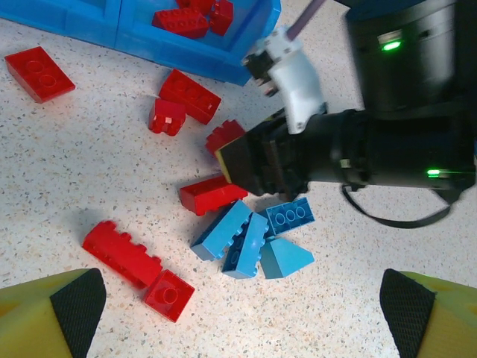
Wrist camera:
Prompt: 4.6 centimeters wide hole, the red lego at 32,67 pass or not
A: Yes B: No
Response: A

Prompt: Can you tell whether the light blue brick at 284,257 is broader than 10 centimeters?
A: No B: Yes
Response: A

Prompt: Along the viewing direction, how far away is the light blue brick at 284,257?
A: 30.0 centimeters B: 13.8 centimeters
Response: A

